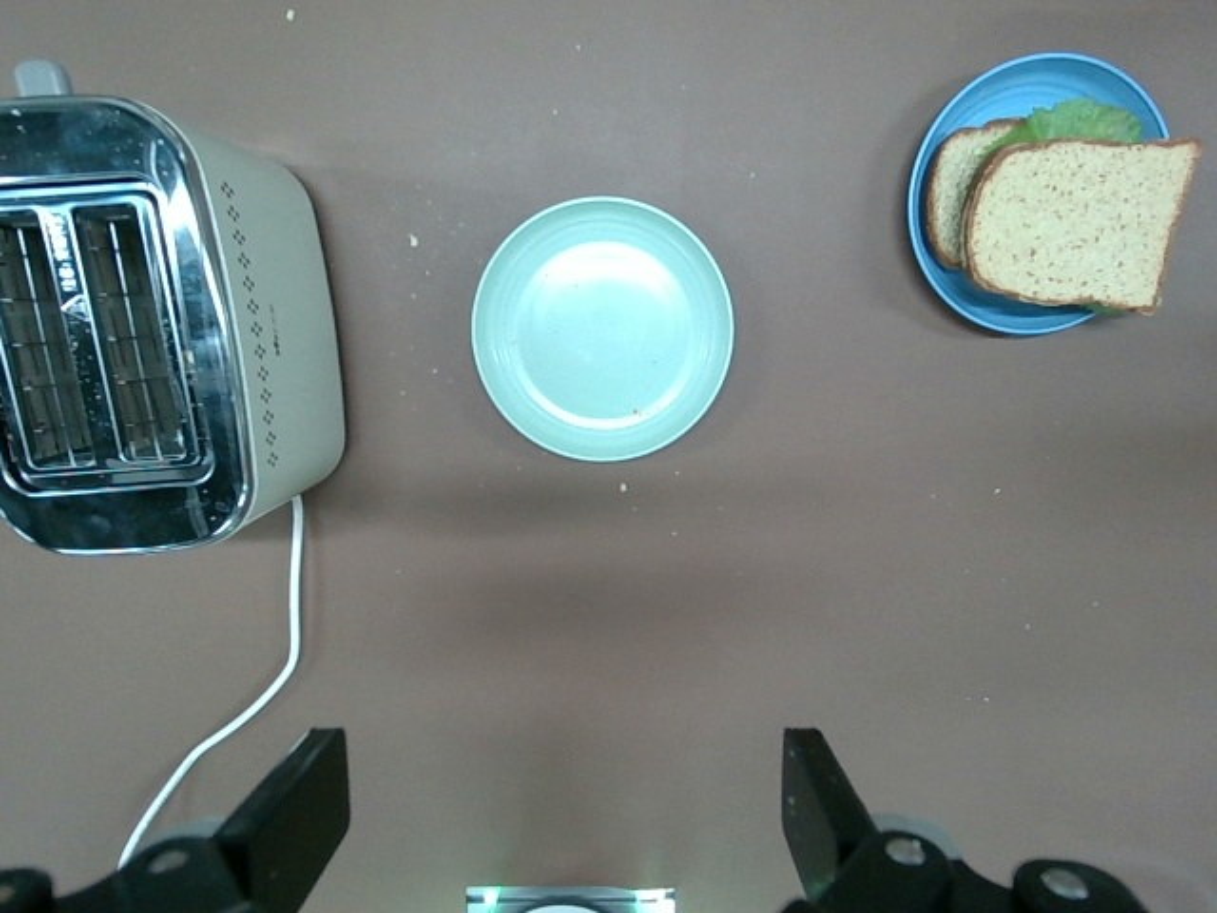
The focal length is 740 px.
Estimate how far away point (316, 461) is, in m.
0.530
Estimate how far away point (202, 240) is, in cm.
39.5
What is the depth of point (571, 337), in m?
0.577
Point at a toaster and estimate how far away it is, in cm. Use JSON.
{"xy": [172, 385], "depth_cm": 41.1}
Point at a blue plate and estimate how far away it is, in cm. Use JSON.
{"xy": [1037, 80], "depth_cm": 54.5}
